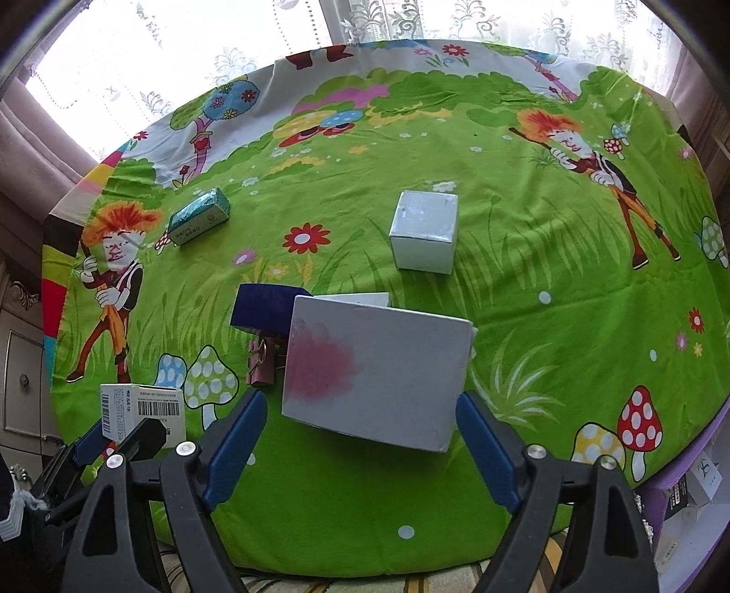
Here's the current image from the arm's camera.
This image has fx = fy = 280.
camera-to-point at (232, 379) distance ... 0.189m
range to the point at (411, 132) ... 0.259m
the point at (160, 196) or the point at (371, 181) in front ... the point at (371, 181)
the point at (216, 127) depth estimate ... 0.333m
depth at the point at (396, 162) ... 0.241m
estimated depth of the point at (266, 334) ... 0.167m
